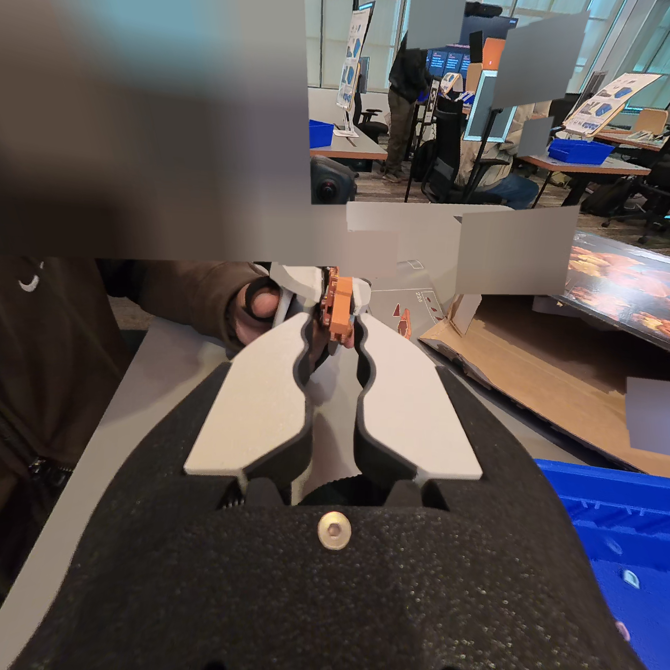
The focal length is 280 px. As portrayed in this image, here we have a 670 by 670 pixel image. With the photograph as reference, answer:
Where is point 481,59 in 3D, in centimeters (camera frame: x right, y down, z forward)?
(140.2, -264.5, 269.8)

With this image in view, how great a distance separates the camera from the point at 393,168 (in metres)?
3.93

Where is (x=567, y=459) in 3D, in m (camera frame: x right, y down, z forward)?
(0.209, 0.112, 0.253)

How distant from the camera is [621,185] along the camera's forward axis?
301.5cm

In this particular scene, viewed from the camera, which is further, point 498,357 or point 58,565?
point 498,357

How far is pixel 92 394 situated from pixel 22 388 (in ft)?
0.22

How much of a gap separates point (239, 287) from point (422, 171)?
410.6 centimetres

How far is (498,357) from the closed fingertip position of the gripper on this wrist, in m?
0.28

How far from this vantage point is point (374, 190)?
11.196 feet

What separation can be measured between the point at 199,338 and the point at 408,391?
30.6 cm

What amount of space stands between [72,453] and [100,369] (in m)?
0.08

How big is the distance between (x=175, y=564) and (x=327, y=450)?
21.1cm

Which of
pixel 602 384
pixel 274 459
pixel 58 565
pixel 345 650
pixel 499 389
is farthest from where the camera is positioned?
pixel 602 384

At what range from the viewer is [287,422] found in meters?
0.07

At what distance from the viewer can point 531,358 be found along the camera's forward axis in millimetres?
339

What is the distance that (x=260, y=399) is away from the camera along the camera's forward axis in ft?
0.27

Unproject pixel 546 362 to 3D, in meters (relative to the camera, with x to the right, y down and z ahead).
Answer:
(0.253, 0.033, 0.336)

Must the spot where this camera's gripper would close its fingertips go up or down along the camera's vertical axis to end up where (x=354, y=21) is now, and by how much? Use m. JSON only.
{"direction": "up", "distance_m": 1.908}

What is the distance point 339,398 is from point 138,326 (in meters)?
0.29

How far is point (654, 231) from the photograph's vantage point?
3.06 m

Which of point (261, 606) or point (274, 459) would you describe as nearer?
point (261, 606)

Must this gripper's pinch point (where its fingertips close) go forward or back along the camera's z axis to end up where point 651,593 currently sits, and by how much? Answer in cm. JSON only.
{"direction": "forward", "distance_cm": 4.1}

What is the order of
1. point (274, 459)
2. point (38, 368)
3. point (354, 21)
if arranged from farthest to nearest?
point (354, 21) → point (38, 368) → point (274, 459)

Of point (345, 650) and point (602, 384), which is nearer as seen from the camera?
point (345, 650)

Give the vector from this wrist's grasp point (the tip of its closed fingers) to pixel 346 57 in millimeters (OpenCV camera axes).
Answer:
(74, -1797, 1687)

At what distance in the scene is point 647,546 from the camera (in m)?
0.18

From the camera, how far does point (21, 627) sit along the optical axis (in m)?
0.16
